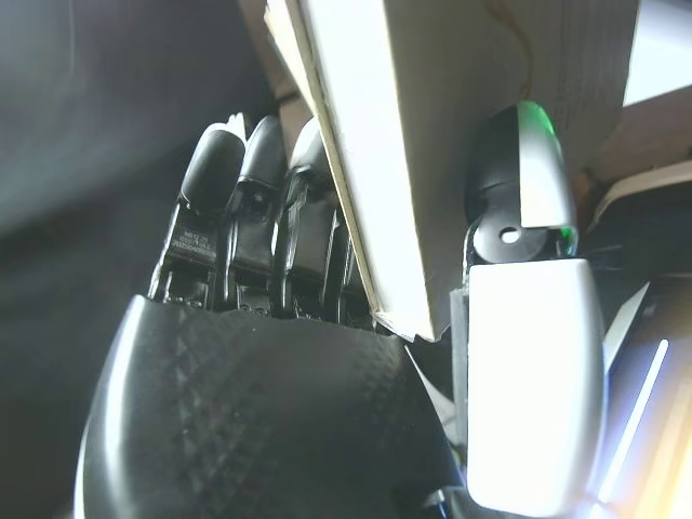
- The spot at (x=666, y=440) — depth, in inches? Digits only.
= 19.9
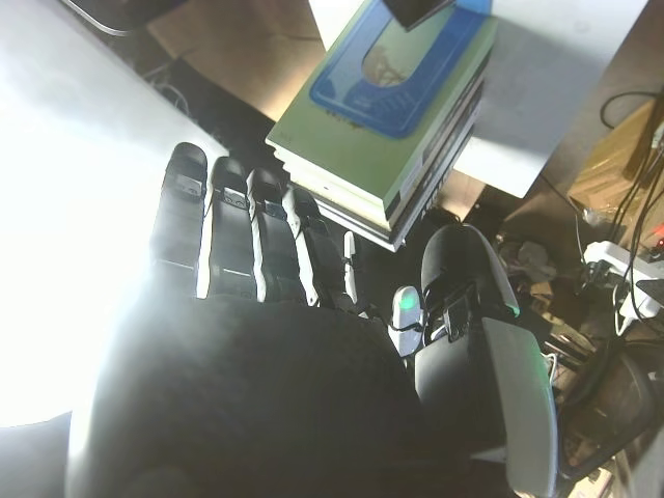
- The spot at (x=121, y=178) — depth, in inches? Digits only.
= 35.1
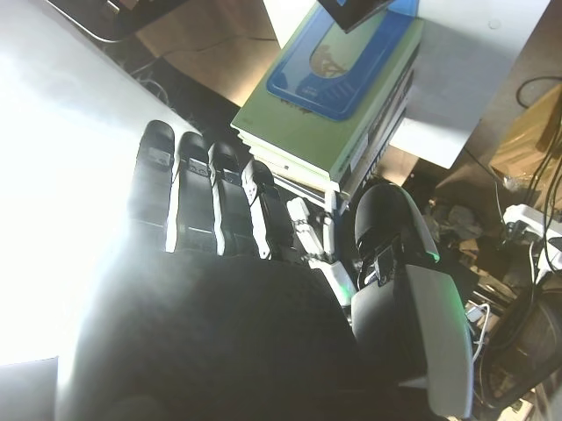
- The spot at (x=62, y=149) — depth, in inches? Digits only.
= 31.5
